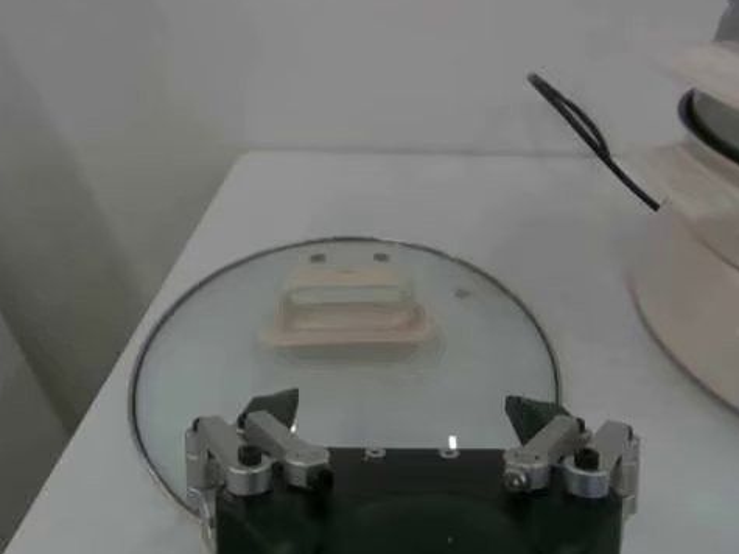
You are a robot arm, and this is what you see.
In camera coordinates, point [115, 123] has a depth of 61.4 cm.
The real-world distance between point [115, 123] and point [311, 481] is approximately 60.2 cm.
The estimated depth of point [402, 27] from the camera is 53.9 cm.
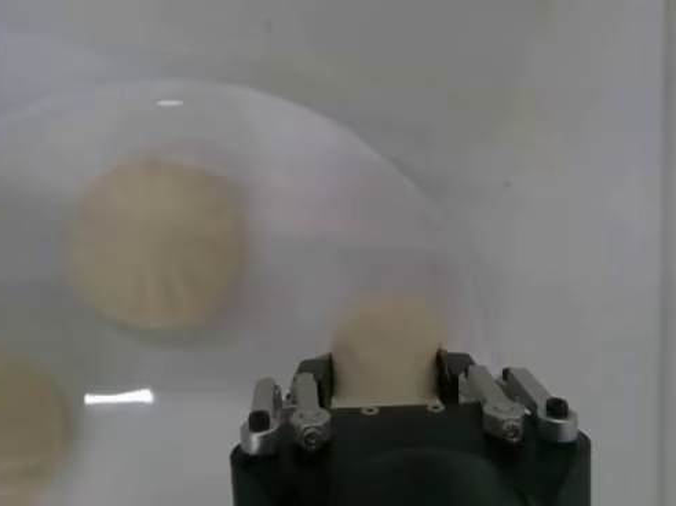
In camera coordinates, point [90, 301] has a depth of 23.1 cm.
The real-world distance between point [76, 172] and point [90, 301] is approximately 6.3 cm.
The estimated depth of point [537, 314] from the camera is 31.1 cm.
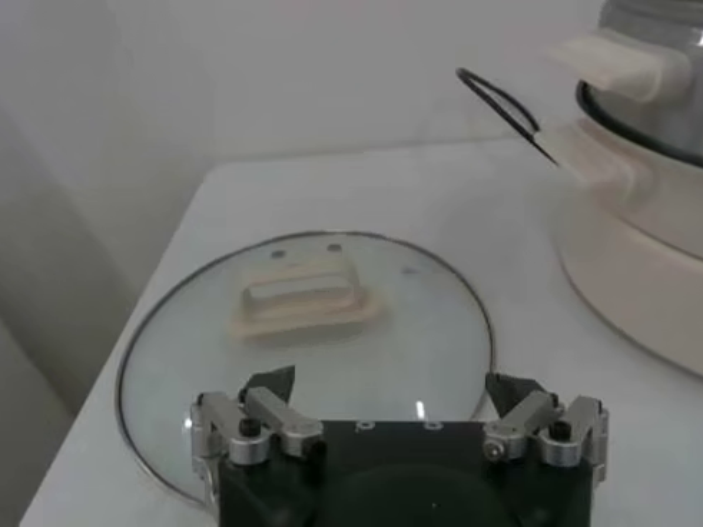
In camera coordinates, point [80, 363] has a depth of 87.5 cm.
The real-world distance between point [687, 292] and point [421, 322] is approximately 18.1 cm.
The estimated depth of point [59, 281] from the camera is 76.0 cm.
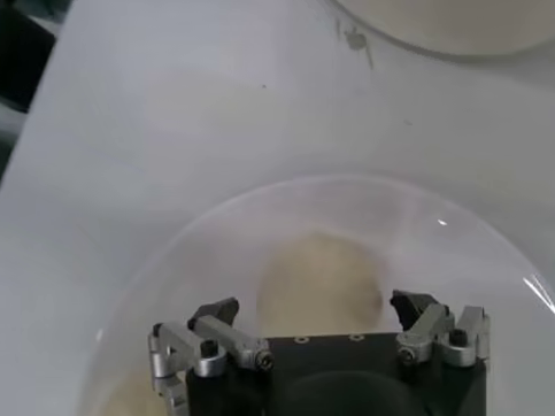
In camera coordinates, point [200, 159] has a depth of 27.3 cm.
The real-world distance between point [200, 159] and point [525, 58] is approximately 26.9 cm.
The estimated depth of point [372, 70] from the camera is 29.1 cm.
